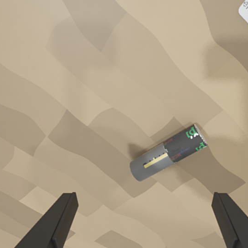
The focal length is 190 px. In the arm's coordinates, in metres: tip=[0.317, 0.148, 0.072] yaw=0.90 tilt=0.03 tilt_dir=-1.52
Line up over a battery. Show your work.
Battery: at (168, 153)
Spot straight below the gripper: (146, 131)
Offset right in the picture ≈ 0.019 m
Offset up in the picture ≈ -0.009 m
Picture right, in the arm's axes = (cos(yaw), sin(yaw)) = (cos(0.90), sin(0.90)) = (0.622, 0.783)
Picture up, in the arm's axes = (-sin(yaw), cos(yaw)) = (-0.783, 0.622)
Move = offset right × picture right + offset up × picture up = 0.019 × (0.622, 0.783) + (-0.009) × (-0.783, 0.622) = (0.019, 0.009) m
Target = tip + move = (0.317, 0.148) + (0.019, 0.009) = (0.336, 0.157) m
Length of the move = √(0.019² + 0.009²) = 0.021 m
Lined up before moving (within 0.02 m)? 0.021 ≥ 0.02, so no
